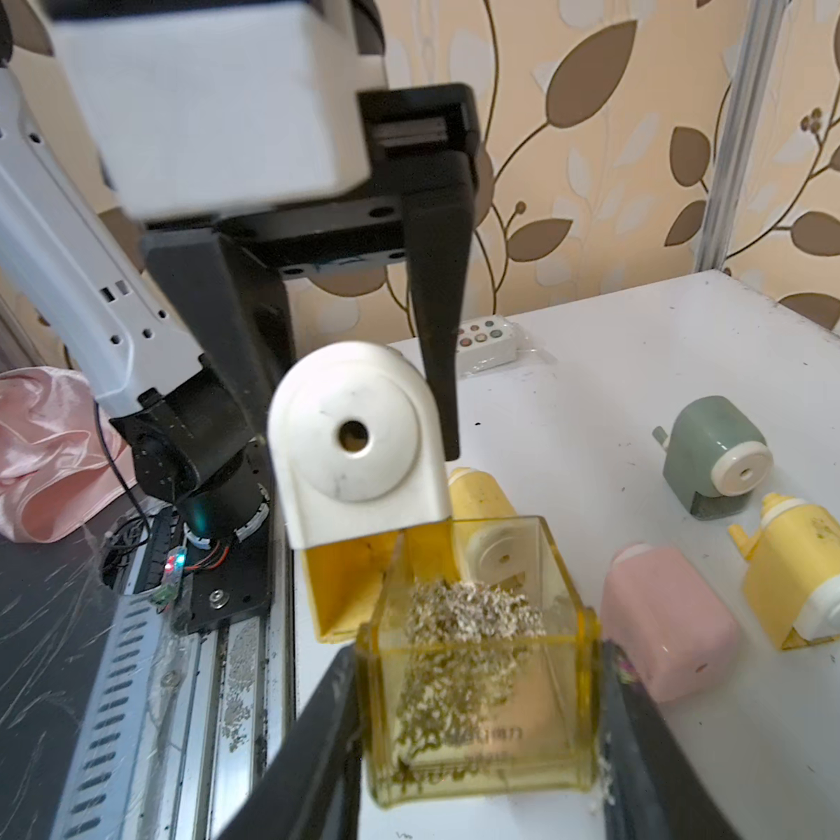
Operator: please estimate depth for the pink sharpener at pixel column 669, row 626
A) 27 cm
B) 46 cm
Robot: A
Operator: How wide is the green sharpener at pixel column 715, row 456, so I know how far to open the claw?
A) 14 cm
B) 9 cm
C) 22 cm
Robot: B
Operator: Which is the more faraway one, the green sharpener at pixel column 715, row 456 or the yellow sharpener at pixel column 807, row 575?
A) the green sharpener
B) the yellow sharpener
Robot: A
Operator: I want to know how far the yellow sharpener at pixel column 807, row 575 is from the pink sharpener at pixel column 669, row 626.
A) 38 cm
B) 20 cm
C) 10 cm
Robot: C
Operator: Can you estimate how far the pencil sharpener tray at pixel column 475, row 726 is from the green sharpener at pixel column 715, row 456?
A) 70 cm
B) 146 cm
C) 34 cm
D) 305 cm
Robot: C
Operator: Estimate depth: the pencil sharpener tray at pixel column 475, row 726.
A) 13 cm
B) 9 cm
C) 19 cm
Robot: B
